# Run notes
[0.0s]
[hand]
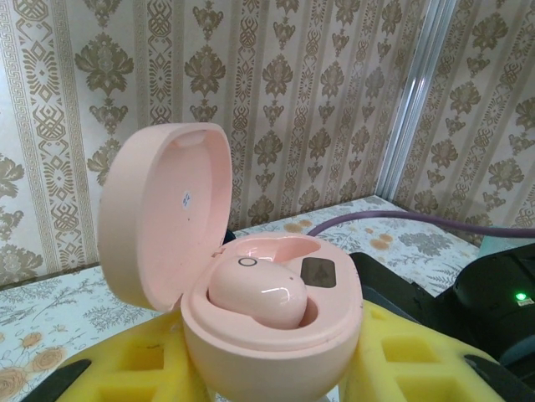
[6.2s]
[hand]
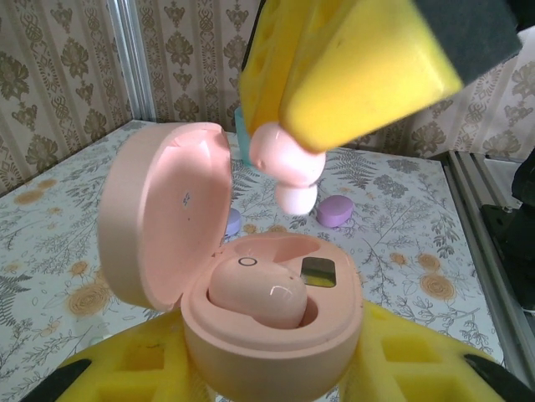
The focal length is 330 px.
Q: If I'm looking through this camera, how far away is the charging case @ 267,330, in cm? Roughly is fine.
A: 6 centimeters
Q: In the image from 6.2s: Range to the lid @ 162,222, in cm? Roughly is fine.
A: 7 centimeters
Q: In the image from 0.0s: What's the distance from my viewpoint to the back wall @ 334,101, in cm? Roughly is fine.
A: 69 centimeters
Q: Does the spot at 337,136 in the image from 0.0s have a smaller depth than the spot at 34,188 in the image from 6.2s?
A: nope
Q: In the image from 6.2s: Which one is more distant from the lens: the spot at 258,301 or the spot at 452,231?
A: the spot at 452,231
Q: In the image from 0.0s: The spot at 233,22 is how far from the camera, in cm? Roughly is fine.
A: 49 centimeters
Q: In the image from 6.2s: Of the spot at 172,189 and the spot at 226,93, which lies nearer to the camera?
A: the spot at 172,189
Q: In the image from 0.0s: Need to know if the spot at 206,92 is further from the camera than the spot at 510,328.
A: yep
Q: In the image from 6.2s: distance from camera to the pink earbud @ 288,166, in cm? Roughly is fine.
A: 8 centimeters
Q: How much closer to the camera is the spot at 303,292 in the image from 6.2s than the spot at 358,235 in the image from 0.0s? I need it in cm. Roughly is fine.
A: 64 centimeters
